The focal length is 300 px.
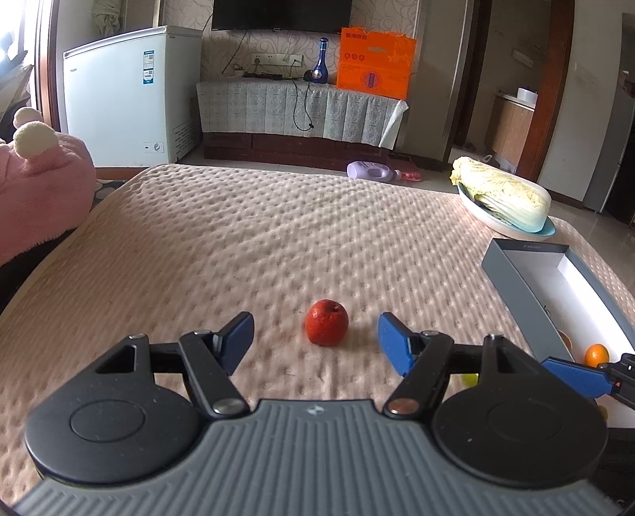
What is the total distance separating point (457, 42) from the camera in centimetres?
153.2

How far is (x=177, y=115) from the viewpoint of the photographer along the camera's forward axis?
1.501 metres

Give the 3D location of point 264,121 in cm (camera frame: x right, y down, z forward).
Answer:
(-30.6, -74.6, 160.3)

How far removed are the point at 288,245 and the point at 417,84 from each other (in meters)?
1.957

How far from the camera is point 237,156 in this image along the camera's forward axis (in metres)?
1.742

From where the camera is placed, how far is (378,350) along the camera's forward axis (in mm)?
225

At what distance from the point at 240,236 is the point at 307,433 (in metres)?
0.295

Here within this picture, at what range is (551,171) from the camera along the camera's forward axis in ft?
6.677

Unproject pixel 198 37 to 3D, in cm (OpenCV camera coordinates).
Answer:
(-77.6, -138.5, 146.4)

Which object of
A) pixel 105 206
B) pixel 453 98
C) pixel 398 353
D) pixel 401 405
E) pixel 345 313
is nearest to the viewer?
pixel 401 405

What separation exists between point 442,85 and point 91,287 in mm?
2217

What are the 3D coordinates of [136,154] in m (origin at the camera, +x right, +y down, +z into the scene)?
(-1.084, -0.569, 1.485)

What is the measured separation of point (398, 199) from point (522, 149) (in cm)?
287.4

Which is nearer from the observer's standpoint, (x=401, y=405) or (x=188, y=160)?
(x=401, y=405)

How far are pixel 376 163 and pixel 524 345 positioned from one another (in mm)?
1597

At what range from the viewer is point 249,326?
0.128 meters

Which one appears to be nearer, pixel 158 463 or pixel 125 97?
pixel 158 463

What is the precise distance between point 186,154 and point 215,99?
0.456 m

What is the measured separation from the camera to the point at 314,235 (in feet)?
1.148

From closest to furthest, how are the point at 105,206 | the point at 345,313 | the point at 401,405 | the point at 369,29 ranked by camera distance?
the point at 401,405 → the point at 345,313 → the point at 105,206 → the point at 369,29

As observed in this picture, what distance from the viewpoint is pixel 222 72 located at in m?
1.765

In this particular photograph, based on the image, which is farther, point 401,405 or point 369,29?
point 369,29

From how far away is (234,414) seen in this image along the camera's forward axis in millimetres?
58
